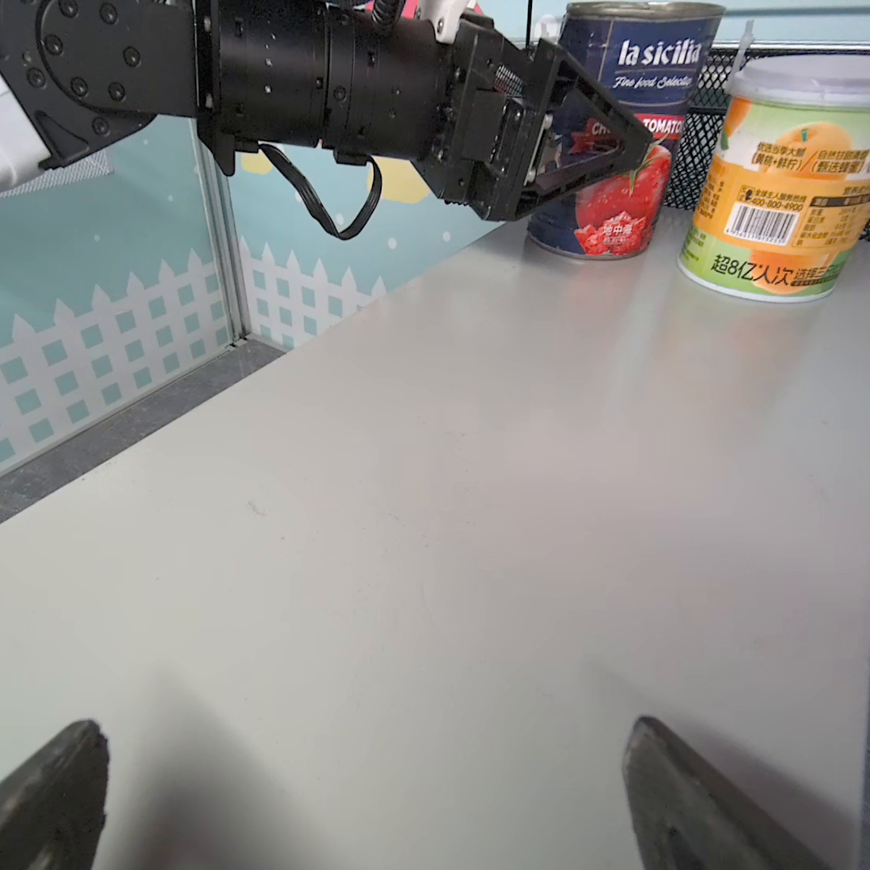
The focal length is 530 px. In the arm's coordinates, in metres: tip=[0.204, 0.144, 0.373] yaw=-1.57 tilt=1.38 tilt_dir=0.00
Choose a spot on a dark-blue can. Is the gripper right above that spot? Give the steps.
Dark-blue can: pixel (639, 44)
Where the gripper would land: (360, 802)
Error right in the image ≈ 0.131 m
Error up in the image ≈ 0.260 m
Image right, in the arm's axes = (cos(yaw), sin(yaw)) = (cos(-1.57), sin(-1.57)) = (0.001, -1.000)
Image up, in the arm's axes = (-sin(yaw), cos(yaw)) = (1.000, 0.001)
Move = error right × image right + error up × image up = 0.131 × (0.001, -1.000) + 0.260 × (1.000, 0.001) = (0.260, -0.131) m
Target = tip + move = (0.204, 0.144) + (0.260, -0.131) = (0.464, 0.013) m
Distance to move = √(0.260² + (-0.131)²) = 0.291 m
Lined up (within 0.02 m)? 0.291 ≥ 0.02, so no
